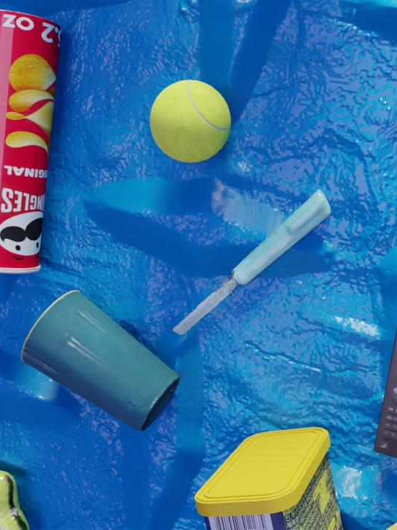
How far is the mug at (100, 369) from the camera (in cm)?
59.1
